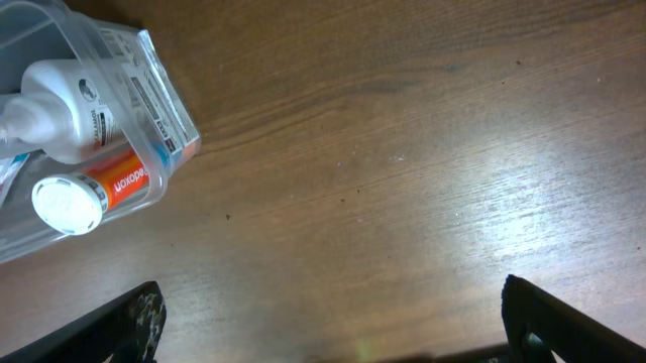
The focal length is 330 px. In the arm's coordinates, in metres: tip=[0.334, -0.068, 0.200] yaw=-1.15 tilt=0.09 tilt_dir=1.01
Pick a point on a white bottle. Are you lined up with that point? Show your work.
White bottle: pixel (57, 117)
Where the gripper would land: (333, 137)
Gap right in the image ≈ -0.158 m
Gap up in the image ≈ 0.034 m
Image right, in the arm's axes = (cos(yaw), sin(yaw)) = (cos(-1.15), sin(-1.15)) = (0.408, -0.913)
Image up, in the arm's axes = (-sin(yaw), cos(yaw)) = (0.913, 0.408)
Move = gap right × image right + gap up × image up = -0.158 × (0.408, -0.913) + 0.034 × (0.913, 0.408) = (-0.033, 0.158) m
New position = tip + move = (0.334, -0.068) + (-0.033, 0.158) = (0.301, 0.090) m
Length of the move = √((-0.033)² + 0.158²) = 0.161 m
Lined up (within 0.02 m)? 0.161 ≥ 0.02, so no
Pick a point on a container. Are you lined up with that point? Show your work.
Container: pixel (47, 31)
Where the gripper would land: (333, 137)
Gap right in the image ≈ -0.175 m
Gap up in the image ≈ 0.081 m
Image right, in the arm's axes = (cos(yaw), sin(yaw)) = (cos(-1.15), sin(-1.15)) = (0.408, -0.913)
Image up, in the arm's axes = (-sin(yaw), cos(yaw)) = (0.913, 0.408)
Move = gap right × image right + gap up × image up = -0.175 × (0.408, -0.913) + 0.081 × (0.913, 0.408) = (0.003, 0.193) m
New position = tip + move = (0.334, -0.068) + (0.003, 0.193) = (0.337, 0.125) m
Length of the move = √(0.003² + 0.193²) = 0.193 m
Lined up (within 0.02 m)? 0.193 ≥ 0.02, so no
